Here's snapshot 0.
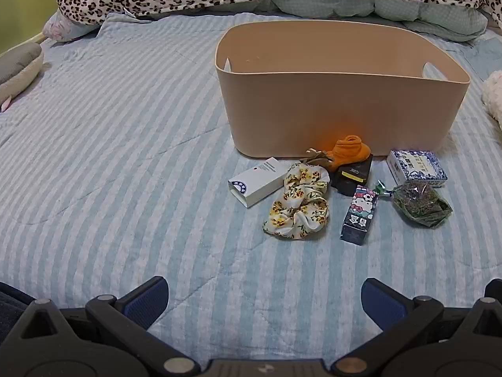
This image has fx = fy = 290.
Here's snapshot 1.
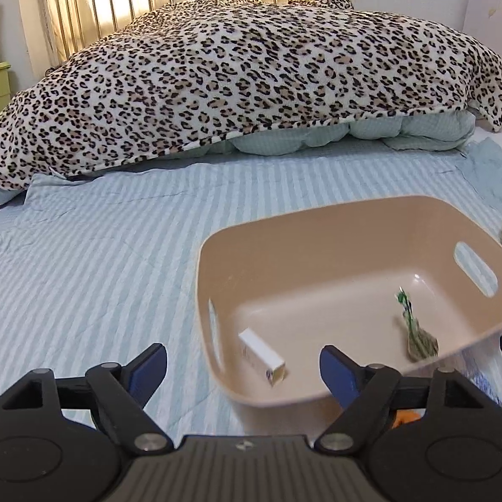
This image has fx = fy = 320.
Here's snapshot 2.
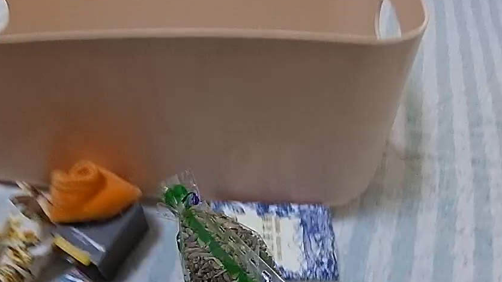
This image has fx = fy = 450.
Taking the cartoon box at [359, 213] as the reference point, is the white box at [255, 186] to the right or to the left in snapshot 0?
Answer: Left
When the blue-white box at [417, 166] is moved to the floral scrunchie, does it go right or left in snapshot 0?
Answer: Left
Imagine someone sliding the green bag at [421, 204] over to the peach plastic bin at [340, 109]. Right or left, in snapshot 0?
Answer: Left
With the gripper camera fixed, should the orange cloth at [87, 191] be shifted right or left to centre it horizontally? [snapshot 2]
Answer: Right
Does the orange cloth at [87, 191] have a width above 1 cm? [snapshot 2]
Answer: Yes
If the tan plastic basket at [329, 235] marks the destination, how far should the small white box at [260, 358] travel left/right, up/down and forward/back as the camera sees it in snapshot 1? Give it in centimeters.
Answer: 8.1 cm to the right; 12.6 cm up; 4.7 cm forward
